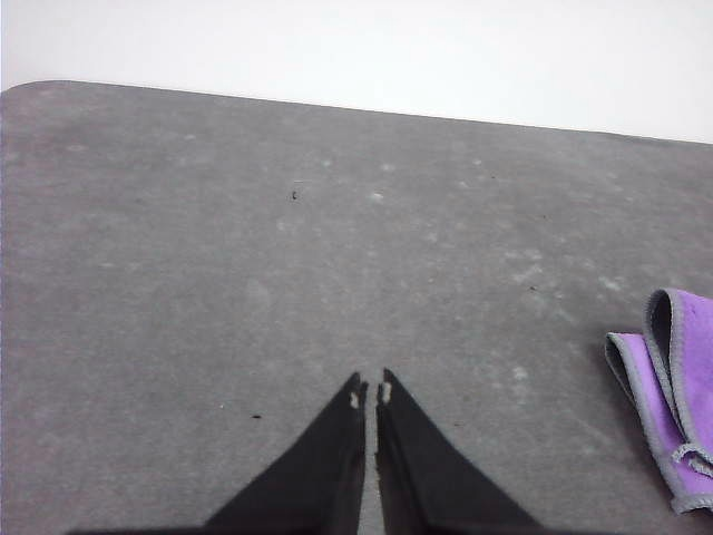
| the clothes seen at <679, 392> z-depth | 10.6 inches |
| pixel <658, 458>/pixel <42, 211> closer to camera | pixel <658, 458> |
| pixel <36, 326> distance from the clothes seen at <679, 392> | 13.9 inches |
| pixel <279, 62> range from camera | 26.2 inches |
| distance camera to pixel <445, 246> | 16.5 inches |
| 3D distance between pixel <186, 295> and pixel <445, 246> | 8.1 inches |
